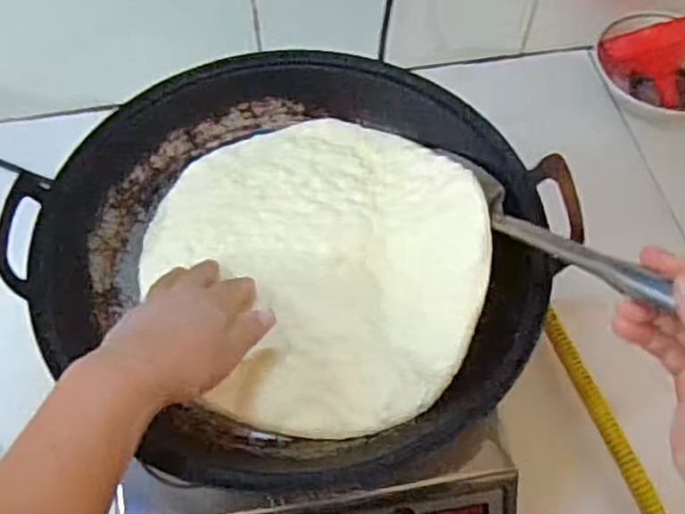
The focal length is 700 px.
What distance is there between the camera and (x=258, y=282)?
1.771 ft

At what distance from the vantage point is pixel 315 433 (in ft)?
1.596

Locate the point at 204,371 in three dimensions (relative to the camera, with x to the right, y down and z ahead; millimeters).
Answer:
(-81, 67, 412)

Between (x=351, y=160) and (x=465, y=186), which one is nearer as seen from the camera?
(x=465, y=186)

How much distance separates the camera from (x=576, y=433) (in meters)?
0.622

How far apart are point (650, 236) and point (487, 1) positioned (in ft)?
1.080

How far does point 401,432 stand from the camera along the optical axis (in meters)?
0.502

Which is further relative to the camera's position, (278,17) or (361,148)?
(278,17)

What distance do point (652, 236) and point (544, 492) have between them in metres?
0.333

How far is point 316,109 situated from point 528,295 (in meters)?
0.268

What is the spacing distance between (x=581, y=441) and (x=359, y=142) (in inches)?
12.92

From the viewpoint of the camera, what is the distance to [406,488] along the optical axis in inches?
20.28

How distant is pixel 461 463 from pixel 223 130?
347 millimetres

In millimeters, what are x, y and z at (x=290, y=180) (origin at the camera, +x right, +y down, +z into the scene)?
(-43, -63, 580)

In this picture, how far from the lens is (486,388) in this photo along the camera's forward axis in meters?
0.500

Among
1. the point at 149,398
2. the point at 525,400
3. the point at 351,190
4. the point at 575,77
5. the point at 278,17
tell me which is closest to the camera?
the point at 149,398

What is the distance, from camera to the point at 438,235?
0.523 m

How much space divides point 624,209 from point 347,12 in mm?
393

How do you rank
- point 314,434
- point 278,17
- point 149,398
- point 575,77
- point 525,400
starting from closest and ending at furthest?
point 149,398
point 314,434
point 525,400
point 278,17
point 575,77

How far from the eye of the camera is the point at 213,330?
0.428 m

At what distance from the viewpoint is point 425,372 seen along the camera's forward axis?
0.485 meters

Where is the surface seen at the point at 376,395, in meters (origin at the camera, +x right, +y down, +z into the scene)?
(0.024, 0.097, 0.489)
